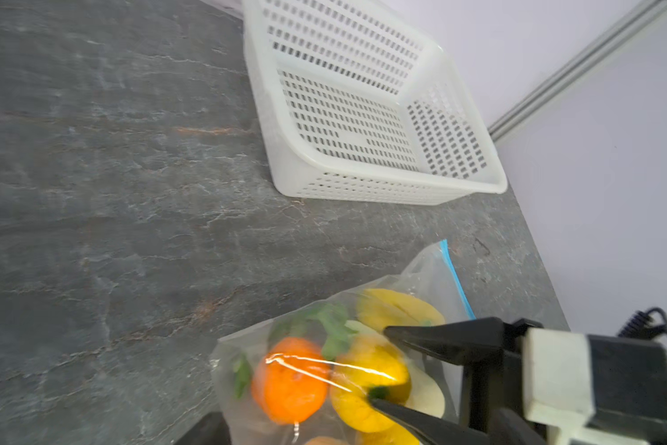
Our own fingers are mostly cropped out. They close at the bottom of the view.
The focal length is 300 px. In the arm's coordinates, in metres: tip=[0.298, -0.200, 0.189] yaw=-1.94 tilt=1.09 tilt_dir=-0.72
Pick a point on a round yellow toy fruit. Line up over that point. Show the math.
Round yellow toy fruit: at (361, 383)
Going straight down, the gripper lands at: (217, 440)
Offset right in the image ≈ 0.069 m
Offset up in the image ≈ 0.031 m
Image right, in the arm's axes = (cos(yaw), sin(yaw)) = (cos(-1.94), sin(-1.94)) = (-0.361, -0.933)
Image up, in the arm's axes = (-sin(yaw), cos(yaw)) = (0.933, -0.361)
Move = offset right · image right + offset up · image up = 0.069 · (-0.361, -0.933) + 0.031 · (0.933, -0.361) = (0.004, -0.076) m
New position = tip + move = (0.298, -0.200) + (0.004, -0.076) = (0.302, -0.276) m
Length of the move = √(0.004² + (-0.076)²) = 0.076 m
Already lined up (within 0.02 m)? 0.076 ≥ 0.02, so no
